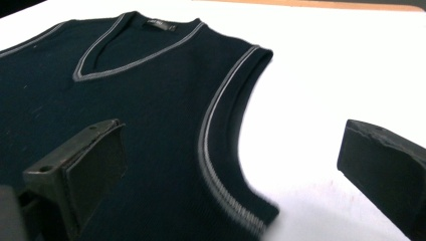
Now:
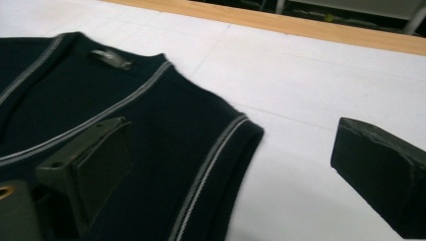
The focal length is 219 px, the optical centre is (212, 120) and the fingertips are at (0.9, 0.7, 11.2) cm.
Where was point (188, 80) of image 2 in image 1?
[217, 32]
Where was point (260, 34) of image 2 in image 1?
[271, 5]
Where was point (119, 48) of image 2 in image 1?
[166, 20]
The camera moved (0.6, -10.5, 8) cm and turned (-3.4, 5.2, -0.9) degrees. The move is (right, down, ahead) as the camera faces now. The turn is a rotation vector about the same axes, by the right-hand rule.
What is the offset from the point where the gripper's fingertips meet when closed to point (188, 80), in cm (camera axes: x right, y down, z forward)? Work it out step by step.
In image 1: (217, 32)
Lens distortion: small
Without the rotation = (217, 32) rotated by (3.4, -5.2, 0.9) degrees = (198, 16)
Disparity in y = 16 − 80 = -64 px
Pixels from centre = 16 − 120 = -104 px
Depth = (focal length × move down − pixels from centre × move ahead) / disparity = (219 × (-10.5) − (-104) × 8) / (-64) = (-2299.5 − (-832)) / (-64) = -1467.5 / (-64) = 22.9 cm
Right of the camera = (x − centre x) × depth / focal length = (188 − 212) × 22.9 / 219 = -2.5 cm
Down from the camera = (y − centre y) × depth / focal length = (80 − 120) × 22.9 / 219 = -4.2 cm
Offset = (right, down, depth) − fingertips = (-2.5, -4.2, 22.9) − (0.9, 0.7, 11.2) = (-3.4, -4.9, 11.7) cm
Between the fingers? no
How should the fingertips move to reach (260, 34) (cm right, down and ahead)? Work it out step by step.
In image 1: (271, 5)
Lens distortion: small
Without the rotation = (271, 5) rotated by (3.4, -5.2, 0.9) degrees = (254, -9)
Disparity in y = -9 − 34 = -43 px
Pixels from centre = -9 − 120 = -129 px
Depth = (focal length × move down − pixels from centre × move ahead) / disparity = (219 × (-10.5) − (-129) × 8) / (-43) = (-2299.5 − (-1032)) / (-43) = -1267.5 / (-43) = 29.5 cm
Right of the camera = (x − centre x) × depth / focal length = (260 − 212) × 29.5 / 219 = 6.5 cm
Down from the camera = (y − centre y) × depth / focal length = (34 − 120) × 29.5 / 219 = -11.6 cm
Offset = (right, down, depth) − fingertips = (6.5, -11.6, 29.5) − (0.9, 0.7, 11.2) = (5.6, -12.3, 18.3) cm
Between the fingers? no
